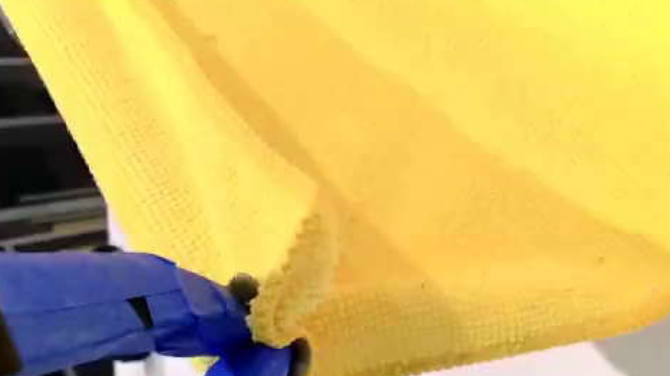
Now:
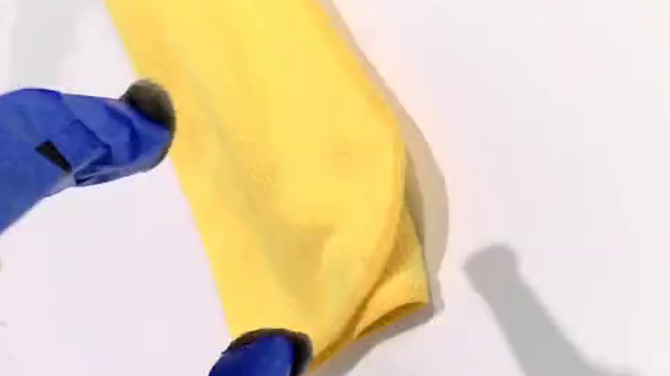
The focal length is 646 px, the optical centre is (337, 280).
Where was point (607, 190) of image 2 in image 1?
out of view
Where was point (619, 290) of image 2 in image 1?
out of view
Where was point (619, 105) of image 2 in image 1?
out of view
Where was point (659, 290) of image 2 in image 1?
out of view
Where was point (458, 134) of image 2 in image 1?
out of view
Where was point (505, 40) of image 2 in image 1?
out of view
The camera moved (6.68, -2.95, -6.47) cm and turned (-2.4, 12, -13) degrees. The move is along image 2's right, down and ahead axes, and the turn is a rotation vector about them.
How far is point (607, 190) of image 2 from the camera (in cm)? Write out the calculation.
In image 1: out of view, so can't triangulate
Estimated depth ~ 18.4 cm
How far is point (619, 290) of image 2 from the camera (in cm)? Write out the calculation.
In image 1: out of view, so can't triangulate
Estimated depth ~ 18.4 cm
